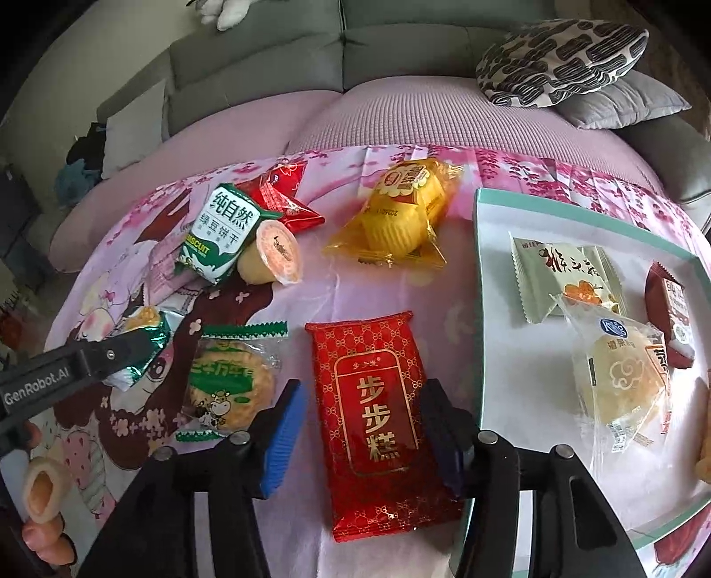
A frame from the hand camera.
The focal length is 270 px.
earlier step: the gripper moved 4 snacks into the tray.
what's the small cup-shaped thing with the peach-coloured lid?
it looks like a little sealed jelly or pudding cup.

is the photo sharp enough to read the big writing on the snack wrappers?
yes, the larger writing on the wrappers is clear enough to read.

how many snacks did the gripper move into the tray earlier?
4 snacks

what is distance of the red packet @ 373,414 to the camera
0.124 m.

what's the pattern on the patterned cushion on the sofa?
it has dark rounded shapes repeated over a light background.

